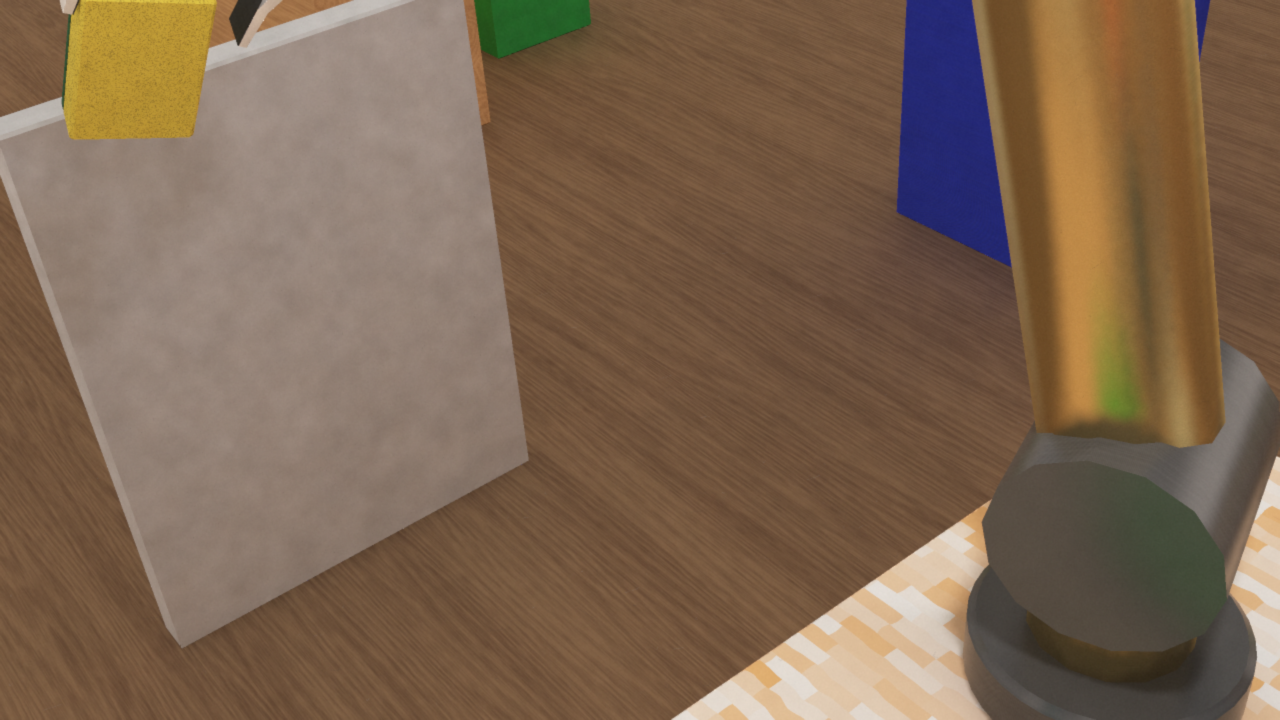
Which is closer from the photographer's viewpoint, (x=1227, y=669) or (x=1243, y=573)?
(x=1227, y=669)

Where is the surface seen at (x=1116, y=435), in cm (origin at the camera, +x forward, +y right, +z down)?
(57.2, 18.9, 3.0)

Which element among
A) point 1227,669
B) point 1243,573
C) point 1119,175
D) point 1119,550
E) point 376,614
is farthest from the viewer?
point 376,614

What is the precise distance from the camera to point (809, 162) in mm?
2966

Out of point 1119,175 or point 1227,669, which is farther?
point 1227,669

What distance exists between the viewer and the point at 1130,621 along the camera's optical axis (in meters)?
0.60

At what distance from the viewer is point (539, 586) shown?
6.622ft

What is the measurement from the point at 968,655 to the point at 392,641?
137.9cm

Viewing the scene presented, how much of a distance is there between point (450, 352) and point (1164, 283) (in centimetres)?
157.2

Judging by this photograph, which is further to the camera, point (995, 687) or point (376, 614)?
point (376, 614)

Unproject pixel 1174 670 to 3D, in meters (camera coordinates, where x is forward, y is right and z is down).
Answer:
(0.649, 0.241, 0.140)

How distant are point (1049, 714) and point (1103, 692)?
2.7cm

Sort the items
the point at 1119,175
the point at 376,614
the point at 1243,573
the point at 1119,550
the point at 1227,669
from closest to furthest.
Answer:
the point at 1119,175 → the point at 1119,550 → the point at 1227,669 → the point at 1243,573 → the point at 376,614

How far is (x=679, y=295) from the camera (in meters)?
2.59

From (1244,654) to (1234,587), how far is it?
3.46 inches

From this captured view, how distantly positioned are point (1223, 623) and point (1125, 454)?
0.514 feet

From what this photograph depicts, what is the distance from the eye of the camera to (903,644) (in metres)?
0.72

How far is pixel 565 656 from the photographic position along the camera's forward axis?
75.17 inches

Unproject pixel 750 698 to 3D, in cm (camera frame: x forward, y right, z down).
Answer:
(69.7, 5.4, 16.4)

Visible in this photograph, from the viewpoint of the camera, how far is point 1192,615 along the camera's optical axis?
0.58 m

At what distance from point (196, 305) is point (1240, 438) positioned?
4.581 feet

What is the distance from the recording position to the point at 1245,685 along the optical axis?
2.111 ft

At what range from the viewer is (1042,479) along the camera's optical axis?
0.58 metres
